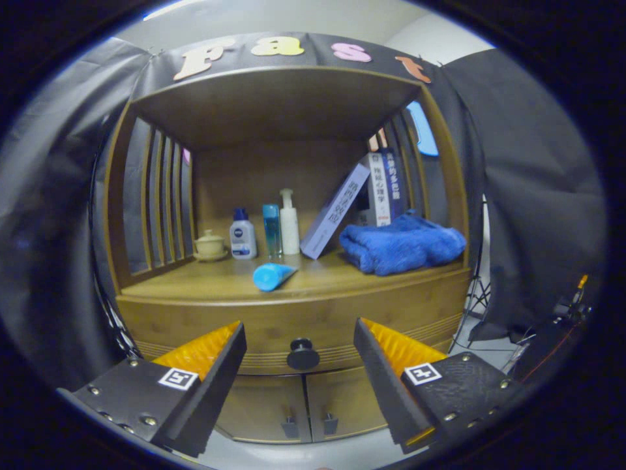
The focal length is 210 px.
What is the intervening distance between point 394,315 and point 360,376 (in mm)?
108

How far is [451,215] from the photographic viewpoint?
29.8 centimetres

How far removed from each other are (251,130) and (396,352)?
561 millimetres

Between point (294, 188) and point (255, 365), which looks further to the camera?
point (294, 188)

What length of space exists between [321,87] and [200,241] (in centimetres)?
45.2

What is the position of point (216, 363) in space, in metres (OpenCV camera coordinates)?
(-0.047, 0.073, 0.079)

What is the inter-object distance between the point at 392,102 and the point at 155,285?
23.35 inches

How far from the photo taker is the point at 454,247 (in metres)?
0.25

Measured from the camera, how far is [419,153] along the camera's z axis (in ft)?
1.22

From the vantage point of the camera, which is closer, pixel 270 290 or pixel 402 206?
pixel 270 290

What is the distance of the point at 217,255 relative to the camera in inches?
18.30

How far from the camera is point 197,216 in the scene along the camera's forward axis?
0.54 metres

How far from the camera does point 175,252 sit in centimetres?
41.5

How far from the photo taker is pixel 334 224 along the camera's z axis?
422mm

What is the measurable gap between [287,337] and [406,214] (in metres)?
0.34

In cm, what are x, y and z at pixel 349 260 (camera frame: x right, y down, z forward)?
(6.5, 5.0, 36.7)

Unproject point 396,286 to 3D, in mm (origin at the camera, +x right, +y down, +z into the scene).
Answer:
(99, 68, 233)

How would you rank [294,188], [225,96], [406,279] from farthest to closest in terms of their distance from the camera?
[294,188] → [225,96] → [406,279]

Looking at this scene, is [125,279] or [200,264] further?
[200,264]

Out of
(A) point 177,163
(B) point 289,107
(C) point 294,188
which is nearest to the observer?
(B) point 289,107

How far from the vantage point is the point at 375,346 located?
10.1 cm

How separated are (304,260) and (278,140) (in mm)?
399

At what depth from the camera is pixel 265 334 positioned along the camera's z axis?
0.679ft
